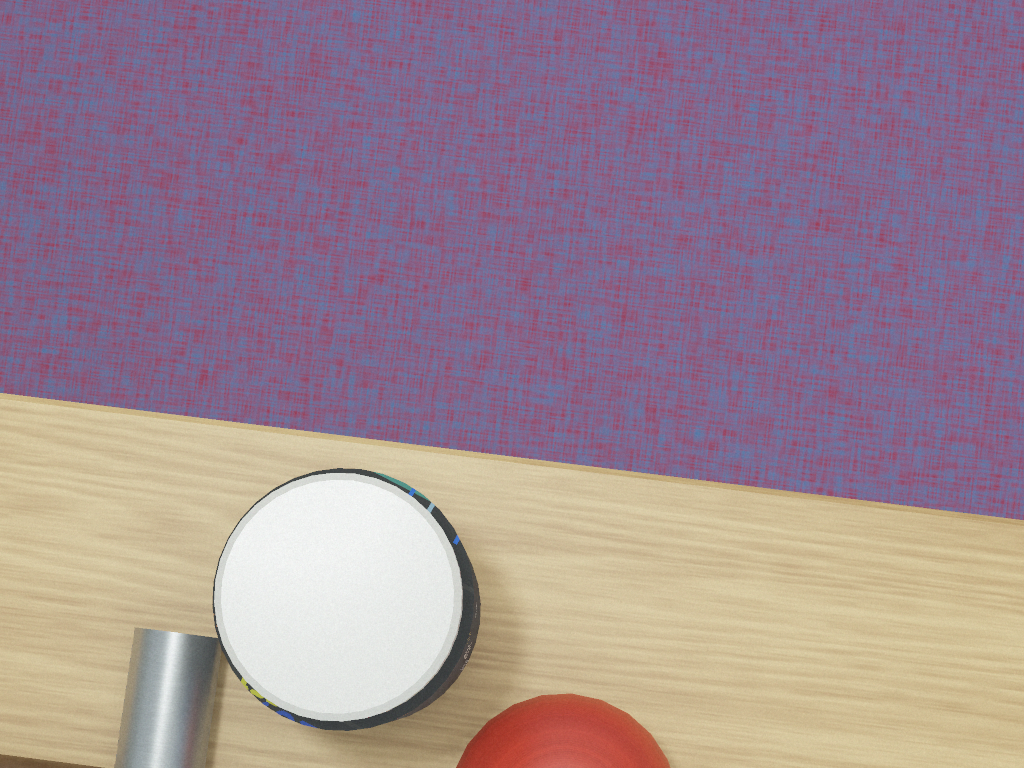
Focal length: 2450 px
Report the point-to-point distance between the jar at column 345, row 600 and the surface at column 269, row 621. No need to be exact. roughly 0.02 m
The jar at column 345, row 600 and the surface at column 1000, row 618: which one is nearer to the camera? the jar at column 345, row 600
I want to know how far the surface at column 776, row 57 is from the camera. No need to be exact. roughly 1.39 m
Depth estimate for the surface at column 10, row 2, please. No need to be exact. roughly 1.40 m
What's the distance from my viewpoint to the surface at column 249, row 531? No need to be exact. roughly 0.63 m
